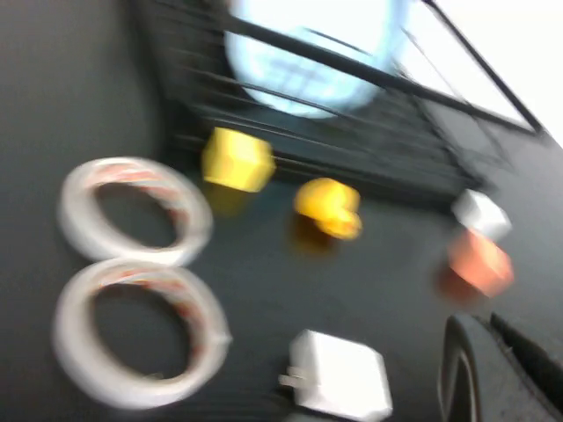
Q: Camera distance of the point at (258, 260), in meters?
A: It's 0.431 m away.
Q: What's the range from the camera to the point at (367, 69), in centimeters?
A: It's about 46.8 cm away.
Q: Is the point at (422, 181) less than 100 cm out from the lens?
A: yes
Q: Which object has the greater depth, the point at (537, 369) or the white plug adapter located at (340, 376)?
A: The white plug adapter located at (340, 376) is deeper.
